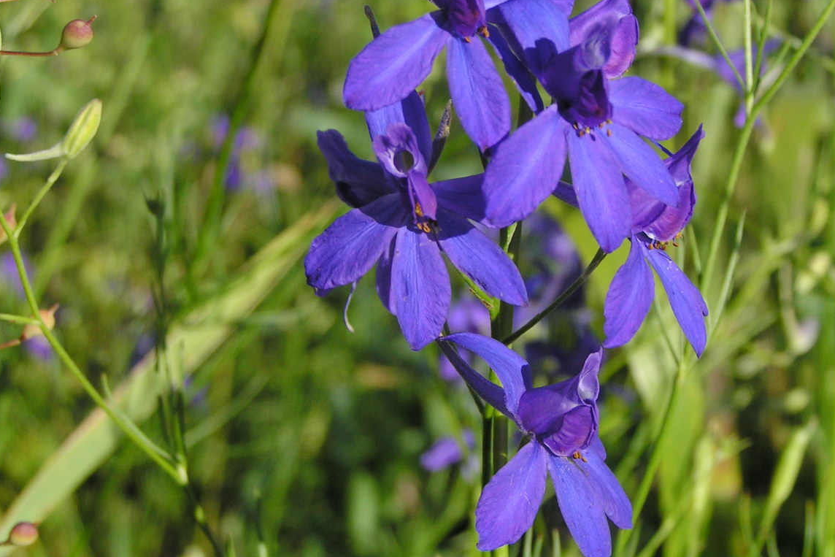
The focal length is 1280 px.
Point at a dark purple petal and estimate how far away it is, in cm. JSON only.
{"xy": [525, 168], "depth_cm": 13.5}
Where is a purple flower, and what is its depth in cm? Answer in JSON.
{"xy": [582, 117], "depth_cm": 14.2}
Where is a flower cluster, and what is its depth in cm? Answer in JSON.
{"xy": [509, 193], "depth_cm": 13.3}
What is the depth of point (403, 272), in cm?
14.5
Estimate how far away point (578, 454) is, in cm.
15.0
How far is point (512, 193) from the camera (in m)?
0.133
